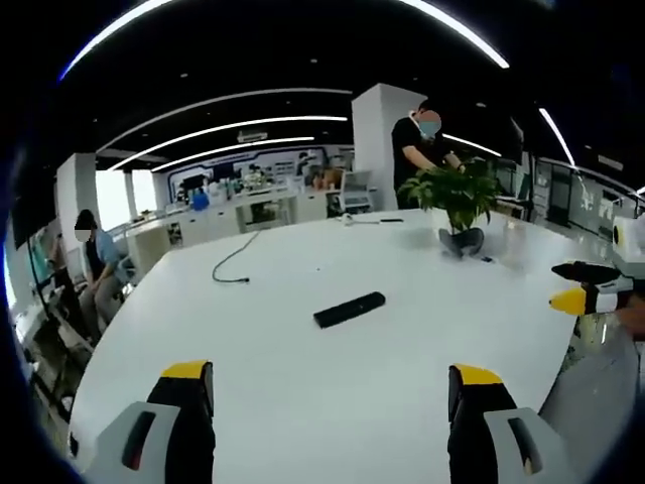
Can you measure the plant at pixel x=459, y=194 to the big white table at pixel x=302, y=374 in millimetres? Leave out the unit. 669
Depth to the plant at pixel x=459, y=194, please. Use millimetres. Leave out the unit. 586
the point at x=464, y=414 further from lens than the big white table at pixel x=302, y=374 No
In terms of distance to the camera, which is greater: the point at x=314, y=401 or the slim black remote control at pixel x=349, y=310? slim black remote control at pixel x=349, y=310
